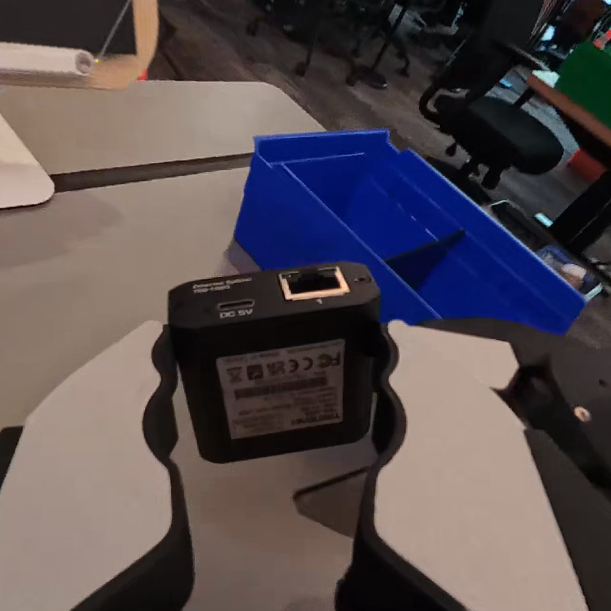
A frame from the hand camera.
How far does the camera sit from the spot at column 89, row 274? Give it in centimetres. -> about 40.4 centimetres
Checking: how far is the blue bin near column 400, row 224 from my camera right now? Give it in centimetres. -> about 60.9 centimetres
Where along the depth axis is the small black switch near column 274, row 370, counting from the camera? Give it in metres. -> about 0.131 metres
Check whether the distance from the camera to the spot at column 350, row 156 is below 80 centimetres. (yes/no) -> yes
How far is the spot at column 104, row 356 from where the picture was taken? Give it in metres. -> about 0.107 metres
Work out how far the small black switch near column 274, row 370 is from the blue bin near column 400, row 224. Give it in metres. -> about 0.503 metres
